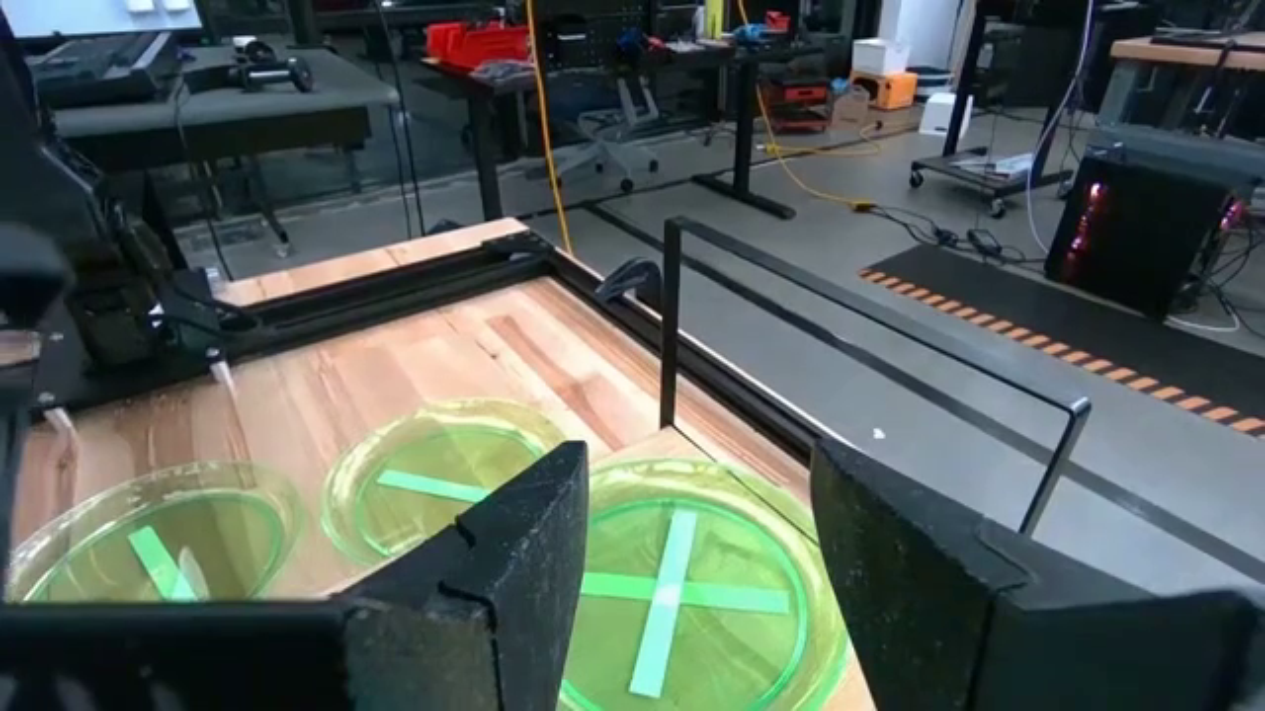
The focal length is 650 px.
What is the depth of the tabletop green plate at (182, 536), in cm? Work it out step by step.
Physical size ≈ 15.6 cm
Edge pixels: (38, 532), (297, 532)
Size in the image = 297 - 38 = 259 px
Distance = focal length · physical size / size in the image = 650 · 15.6 / 259 = 39.2 cm
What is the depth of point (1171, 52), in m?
2.143
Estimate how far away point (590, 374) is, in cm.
52.9
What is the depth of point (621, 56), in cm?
219.6
